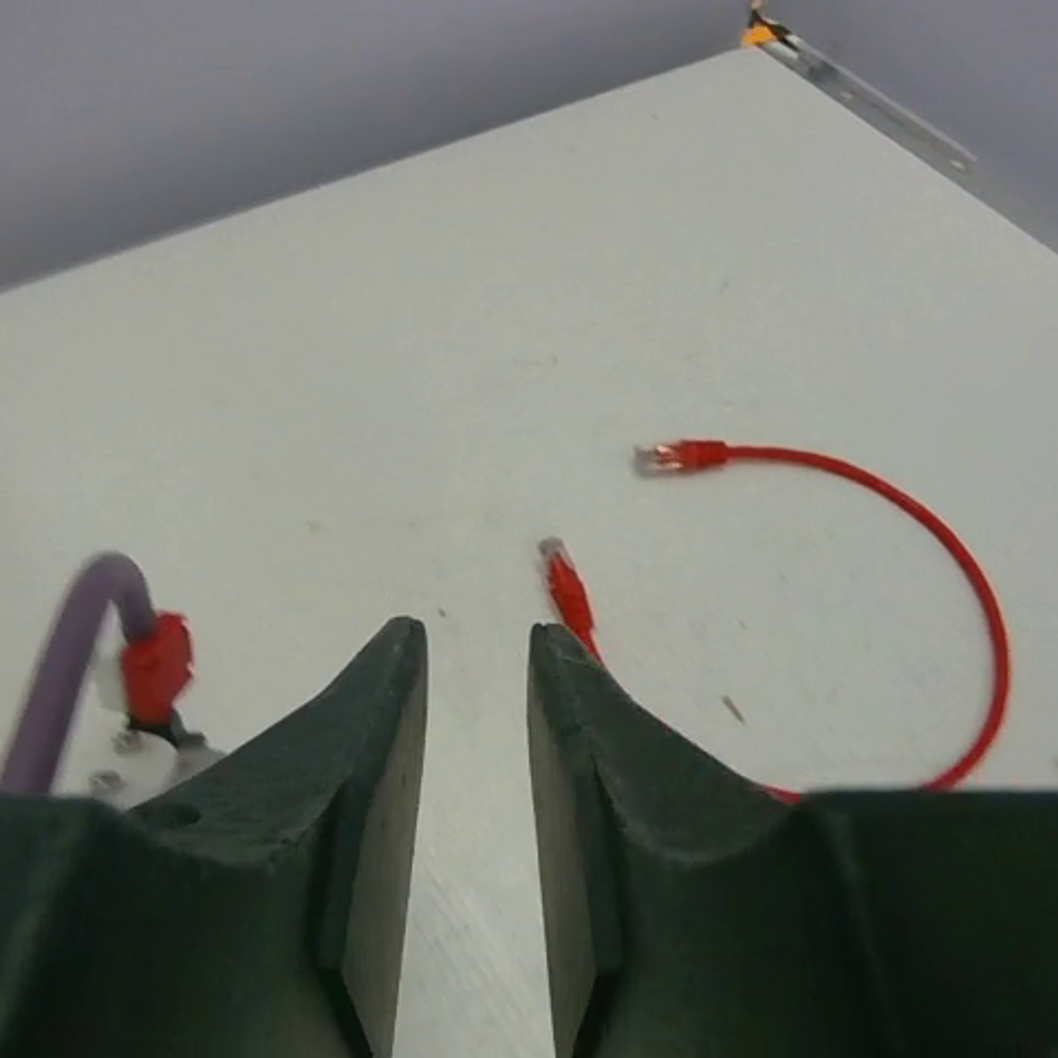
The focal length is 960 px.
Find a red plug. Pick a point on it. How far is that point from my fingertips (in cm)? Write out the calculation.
Where the fingertips would meet: at (473, 645), depth: about 14.9 cm
Red plug: at (159, 655), depth: about 21.3 cm
Forward = object depth - fingertip depth = 21.3 - 14.9 = 6.4 cm
Right of the fingertips: about -7.1 cm
Down from the fingertips: about 1.0 cm
Total distance = sqrt(forward^2 + right^2 + down^2) = sqrt(6.4^2 + (-7.1)^2 + 1.0^2) = 9.6 cm
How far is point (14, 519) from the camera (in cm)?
42.6
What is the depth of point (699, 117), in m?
0.633
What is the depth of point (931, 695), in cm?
38.5
